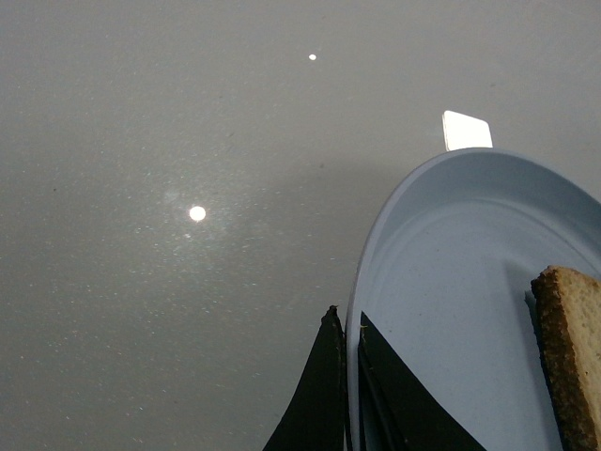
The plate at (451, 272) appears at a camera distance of 0.142 meters.
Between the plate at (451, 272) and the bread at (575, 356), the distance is 0.051 meters.
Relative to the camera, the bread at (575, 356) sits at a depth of 0.133 meters.
